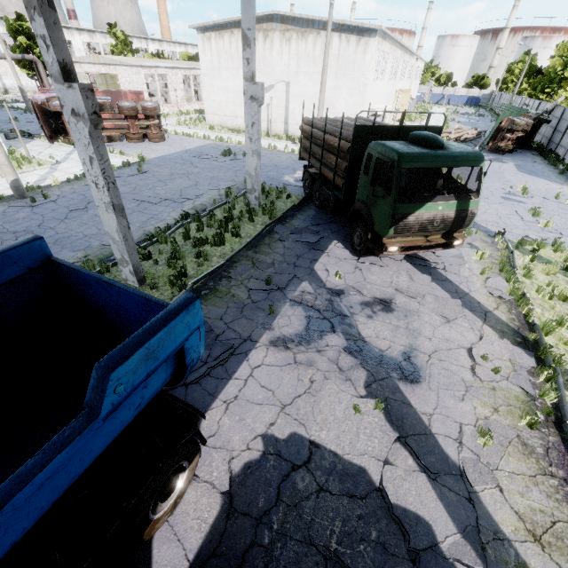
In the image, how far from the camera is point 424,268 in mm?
9781

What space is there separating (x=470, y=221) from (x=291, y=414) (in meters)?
7.75

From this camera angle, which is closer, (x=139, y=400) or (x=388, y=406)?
(x=139, y=400)

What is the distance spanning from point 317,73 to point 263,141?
6908 millimetres

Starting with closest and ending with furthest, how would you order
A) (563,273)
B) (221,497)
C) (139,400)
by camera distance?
1. (139,400)
2. (221,497)
3. (563,273)

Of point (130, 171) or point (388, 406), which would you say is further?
point (130, 171)

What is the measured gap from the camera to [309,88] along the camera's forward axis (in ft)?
80.3

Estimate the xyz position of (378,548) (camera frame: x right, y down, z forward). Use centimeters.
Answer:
(130, 365, 391)

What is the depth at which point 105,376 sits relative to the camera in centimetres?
225

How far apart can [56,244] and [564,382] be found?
49.7ft

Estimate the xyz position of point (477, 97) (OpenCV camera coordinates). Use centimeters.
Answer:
(4805, -4629, 7038)

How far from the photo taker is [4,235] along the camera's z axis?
33.9ft

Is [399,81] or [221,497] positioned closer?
[221,497]

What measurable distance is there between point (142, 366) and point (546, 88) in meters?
58.1

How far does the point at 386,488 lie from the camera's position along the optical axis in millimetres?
4453

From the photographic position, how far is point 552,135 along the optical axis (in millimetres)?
28375

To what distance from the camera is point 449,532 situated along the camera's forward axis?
4121 mm

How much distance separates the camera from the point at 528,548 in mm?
4031

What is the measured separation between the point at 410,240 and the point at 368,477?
6.45 metres

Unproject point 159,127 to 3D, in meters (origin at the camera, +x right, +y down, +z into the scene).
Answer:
(-10.44, -13.12, 23.78)

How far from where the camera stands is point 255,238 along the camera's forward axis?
10984 millimetres

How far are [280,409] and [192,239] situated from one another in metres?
7.30

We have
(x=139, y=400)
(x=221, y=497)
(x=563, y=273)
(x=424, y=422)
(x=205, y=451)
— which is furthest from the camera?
(x=563, y=273)
